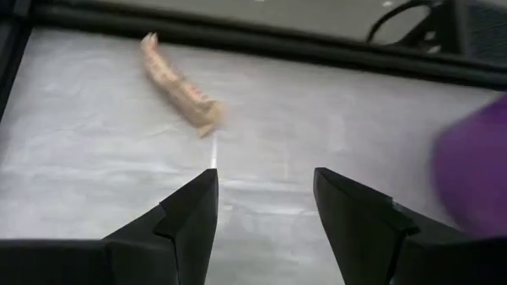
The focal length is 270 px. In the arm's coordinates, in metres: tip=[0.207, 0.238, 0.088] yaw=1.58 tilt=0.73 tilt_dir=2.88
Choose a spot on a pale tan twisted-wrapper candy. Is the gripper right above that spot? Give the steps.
Pale tan twisted-wrapper candy: pixel (202, 109)
Going straight down, the gripper lands at: (224, 206)
Offset right in the picture ≈ -0.020 m
Offset up in the picture ≈ 0.065 m
Picture right, in the arm's axes = (cos(yaw), sin(yaw)) = (cos(1.58), sin(1.58)) = (-0.009, 1.000)
Picture up, in the arm's axes = (-sin(yaw), cos(yaw)) = (-1.000, -0.009)
Move = offset right × picture right + offset up × picture up = -0.020 × (-0.009, 1.000) + 0.065 × (-1.000, -0.009) = (-0.065, -0.021) m
Target = tip + move = (0.207, 0.238) + (-0.065, -0.021) = (0.142, 0.217) m
Distance to move = √((-0.065)² + (-0.021)²) = 0.068 m
Lined up (within 0.02 m)? 0.068 ≥ 0.02, so no
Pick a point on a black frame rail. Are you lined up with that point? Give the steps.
Black frame rail: pixel (22, 9)
Going straight down, the gripper lands at: (224, 206)
Offset right in the picture ≈ -0.147 m
Offset up in the picture ≈ 0.126 m
Picture right, in the arm's axes = (cos(yaw), sin(yaw)) = (cos(1.58), sin(1.58)) = (-0.009, 1.000)
Picture up, in the arm's axes = (-sin(yaw), cos(yaw)) = (-1.000, -0.009)
Move = offset right × picture right + offset up × picture up = -0.147 × (-0.009, 1.000) + 0.126 × (-1.000, -0.009) = (-0.125, -0.148) m
Target = tip + move = (0.207, 0.238) + (-0.125, -0.148) = (0.082, 0.090) m
Distance to move = √((-0.125)² + (-0.148)²) = 0.194 m
Lined up (within 0.02 m)? 0.194 ≥ 0.02, so no
